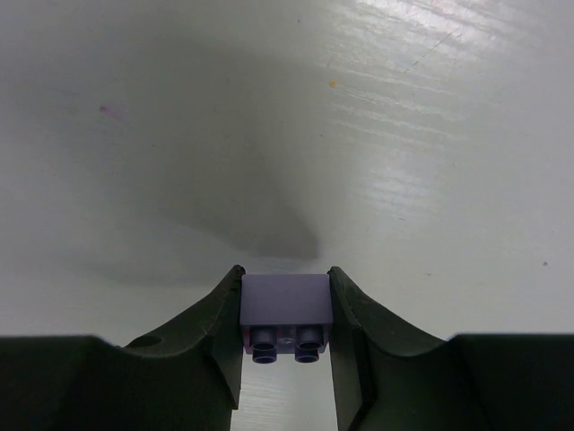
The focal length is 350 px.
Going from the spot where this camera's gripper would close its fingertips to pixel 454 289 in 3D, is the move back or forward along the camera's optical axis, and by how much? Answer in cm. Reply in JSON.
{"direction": "forward", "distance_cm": 2.5}

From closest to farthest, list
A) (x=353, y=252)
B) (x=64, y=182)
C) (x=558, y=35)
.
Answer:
(x=558, y=35) → (x=64, y=182) → (x=353, y=252)

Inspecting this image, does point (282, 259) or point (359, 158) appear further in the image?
point (282, 259)

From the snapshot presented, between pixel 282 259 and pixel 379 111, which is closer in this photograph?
pixel 379 111

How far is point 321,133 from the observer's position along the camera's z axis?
0.124 metres

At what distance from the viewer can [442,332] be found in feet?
0.638

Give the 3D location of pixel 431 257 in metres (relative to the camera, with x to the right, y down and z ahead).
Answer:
(0.067, 0.018, 0.160)

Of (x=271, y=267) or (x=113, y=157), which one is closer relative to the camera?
(x=113, y=157)

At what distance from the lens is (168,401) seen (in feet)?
0.173

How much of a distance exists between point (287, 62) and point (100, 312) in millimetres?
150

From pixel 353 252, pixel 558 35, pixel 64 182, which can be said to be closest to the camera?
pixel 558 35

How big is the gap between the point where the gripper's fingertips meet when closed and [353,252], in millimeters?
34

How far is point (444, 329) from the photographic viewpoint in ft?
0.633

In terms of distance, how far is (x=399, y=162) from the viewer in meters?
0.132

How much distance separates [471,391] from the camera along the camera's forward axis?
36mm

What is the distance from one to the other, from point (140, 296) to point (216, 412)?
10.5cm

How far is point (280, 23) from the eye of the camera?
10.4 centimetres

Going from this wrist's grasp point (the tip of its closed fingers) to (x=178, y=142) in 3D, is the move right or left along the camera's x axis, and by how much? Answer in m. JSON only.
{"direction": "left", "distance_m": 0.037}

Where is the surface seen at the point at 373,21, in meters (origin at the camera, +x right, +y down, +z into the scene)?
(0.026, -0.059, 0.104)

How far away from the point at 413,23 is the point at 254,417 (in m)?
0.252

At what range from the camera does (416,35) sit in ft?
0.349

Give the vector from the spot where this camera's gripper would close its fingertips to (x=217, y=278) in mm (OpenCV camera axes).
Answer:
(-31, 5, 16)

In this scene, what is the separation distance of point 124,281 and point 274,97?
111mm

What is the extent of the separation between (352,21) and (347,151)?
42 millimetres

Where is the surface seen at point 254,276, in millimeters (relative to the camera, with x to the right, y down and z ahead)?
(-12, 21, 125)

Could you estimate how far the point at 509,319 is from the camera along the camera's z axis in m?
0.190

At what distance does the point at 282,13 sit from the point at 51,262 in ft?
0.464
